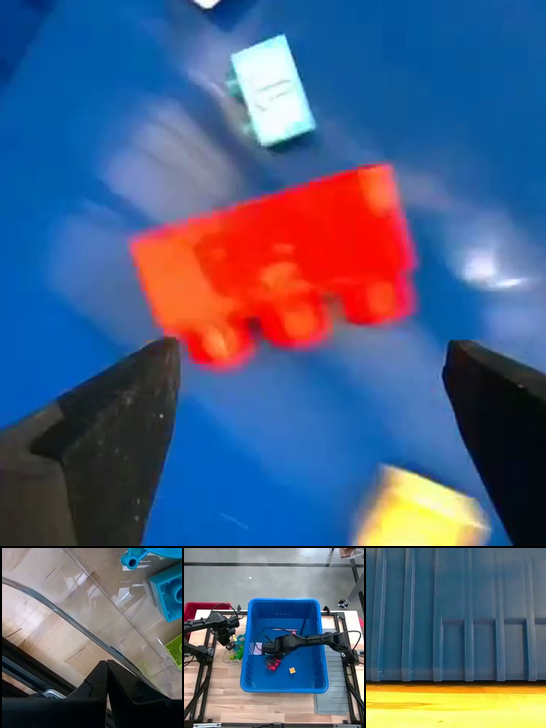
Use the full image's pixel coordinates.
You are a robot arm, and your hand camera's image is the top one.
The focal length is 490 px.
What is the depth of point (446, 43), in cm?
19.1
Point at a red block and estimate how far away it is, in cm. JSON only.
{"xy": [276, 264], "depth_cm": 18.1}
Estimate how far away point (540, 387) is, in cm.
7.9
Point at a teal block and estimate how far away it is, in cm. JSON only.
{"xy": [272, 91], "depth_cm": 18.8}
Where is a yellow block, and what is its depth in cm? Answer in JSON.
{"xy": [420, 508], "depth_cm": 20.9}
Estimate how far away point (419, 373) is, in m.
0.21
